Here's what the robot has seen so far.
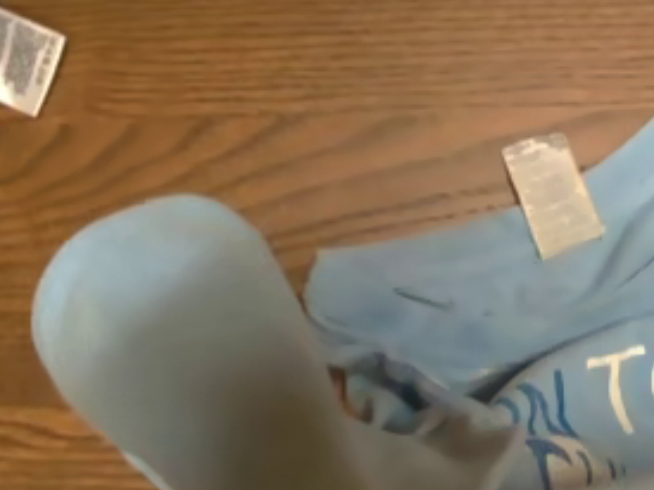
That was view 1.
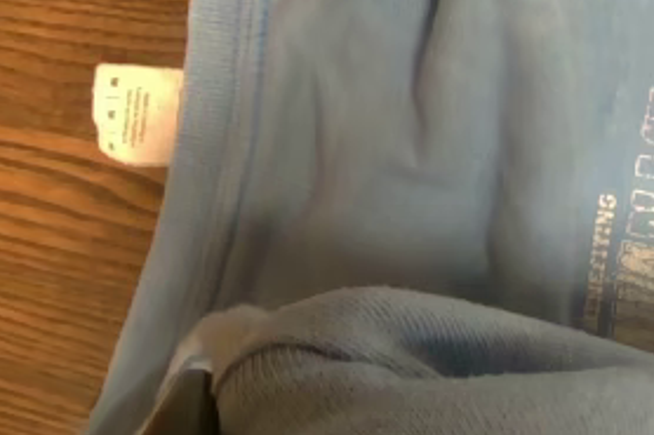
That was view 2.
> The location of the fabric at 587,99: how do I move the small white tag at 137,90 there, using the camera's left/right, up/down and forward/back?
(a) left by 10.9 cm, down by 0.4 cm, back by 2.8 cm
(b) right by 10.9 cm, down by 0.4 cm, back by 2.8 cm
(b) right by 10.9 cm, down by 0.4 cm, back by 2.8 cm
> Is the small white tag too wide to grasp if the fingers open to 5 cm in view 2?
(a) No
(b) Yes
(a) No
